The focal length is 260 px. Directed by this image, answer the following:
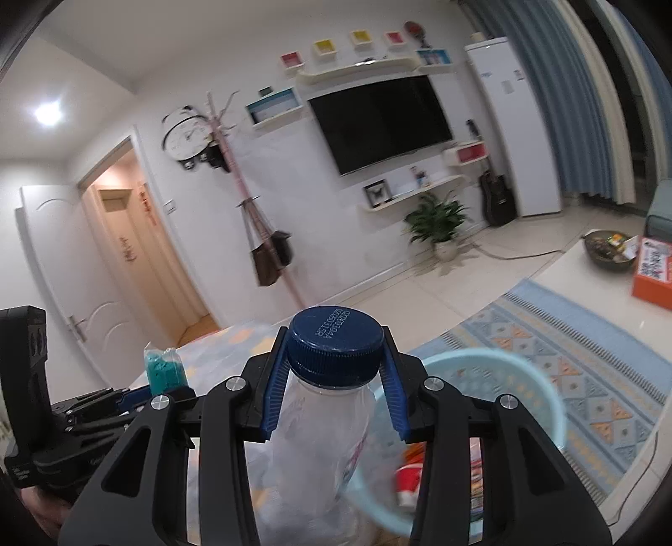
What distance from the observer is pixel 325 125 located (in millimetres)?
1622

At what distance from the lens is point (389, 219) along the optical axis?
1.967 metres

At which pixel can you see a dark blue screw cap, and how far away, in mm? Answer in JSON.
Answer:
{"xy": [336, 345], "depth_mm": 92}

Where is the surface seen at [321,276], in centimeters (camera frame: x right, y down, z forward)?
(-11.3, 2.4, 198.2)

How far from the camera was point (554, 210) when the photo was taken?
173.6 cm

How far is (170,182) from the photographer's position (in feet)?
5.126

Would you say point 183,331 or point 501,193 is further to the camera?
point 183,331

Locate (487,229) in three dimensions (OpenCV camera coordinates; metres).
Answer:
(1.434, -0.419, 2.132)

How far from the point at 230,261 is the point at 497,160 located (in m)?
2.577

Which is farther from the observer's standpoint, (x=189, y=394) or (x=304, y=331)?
(x=189, y=394)

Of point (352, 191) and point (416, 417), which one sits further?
point (352, 191)

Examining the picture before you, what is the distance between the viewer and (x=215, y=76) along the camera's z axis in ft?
4.496

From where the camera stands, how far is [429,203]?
6.329ft

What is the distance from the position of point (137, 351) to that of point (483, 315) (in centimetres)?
238.4

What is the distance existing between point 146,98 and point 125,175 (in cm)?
173.2

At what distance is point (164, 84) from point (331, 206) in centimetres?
174.2

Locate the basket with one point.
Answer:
(542, 403)

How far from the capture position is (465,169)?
1989mm

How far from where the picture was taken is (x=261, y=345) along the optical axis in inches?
16.69

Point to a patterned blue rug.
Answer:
(588, 370)
